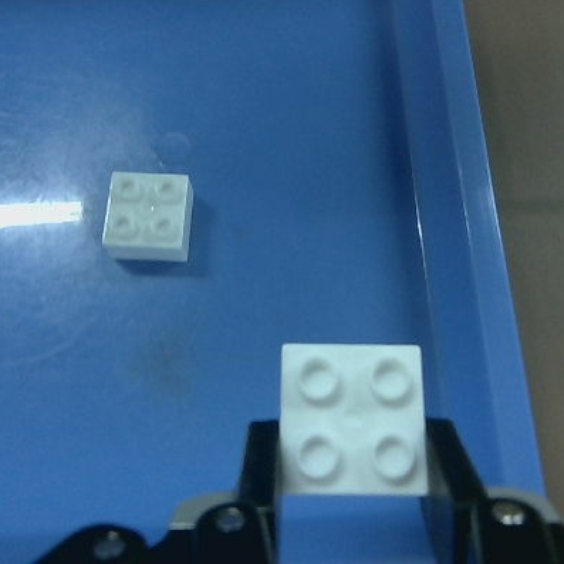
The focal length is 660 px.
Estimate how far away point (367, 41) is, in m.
0.324
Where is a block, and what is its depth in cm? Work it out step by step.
Location: (350, 399)
Edge pixels: (353, 345), (353, 493)
Size in the image = 493 − 345 = 148 px
Actual size ≈ 3.2 cm
Depth = focal length × actual size / size in the image = 660 × 3.2 / 148 = 14.3 cm
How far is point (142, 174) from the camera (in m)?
0.274
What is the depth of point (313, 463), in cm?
14.5
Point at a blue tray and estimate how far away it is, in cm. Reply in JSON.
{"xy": [256, 39], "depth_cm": 32.2}
